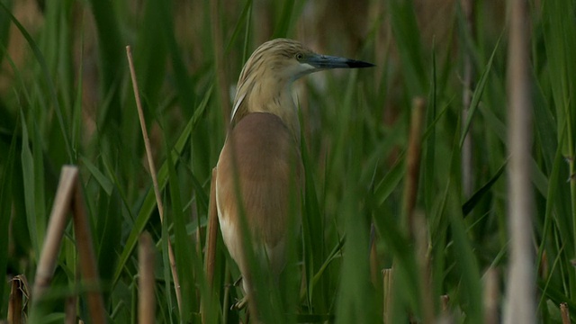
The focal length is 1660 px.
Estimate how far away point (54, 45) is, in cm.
203.1
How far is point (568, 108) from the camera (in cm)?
175.6
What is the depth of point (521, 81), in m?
1.21
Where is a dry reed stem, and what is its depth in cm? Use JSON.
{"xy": [153, 170], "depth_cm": 165.8}
